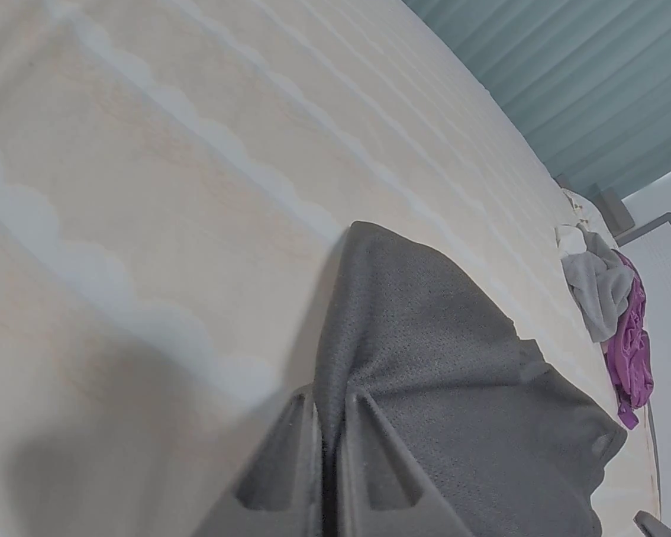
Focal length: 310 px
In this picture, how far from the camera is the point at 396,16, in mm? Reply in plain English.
Along the camera's viewing axis, the point at 396,16 is 563 millimeters out.

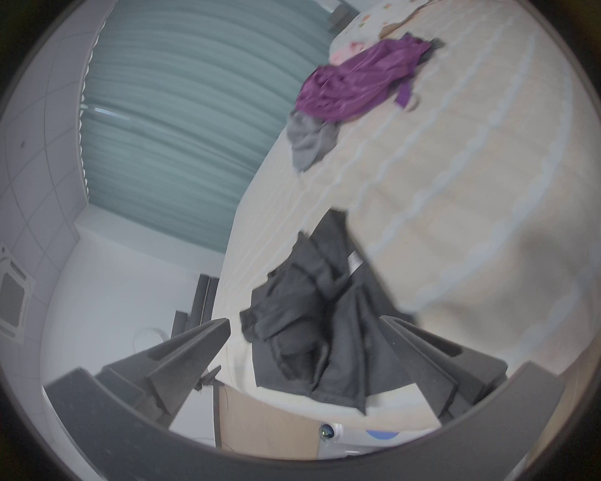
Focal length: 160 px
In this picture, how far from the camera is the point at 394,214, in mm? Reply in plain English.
Along the camera's viewing axis, the point at 394,214 is 164 millimeters out.

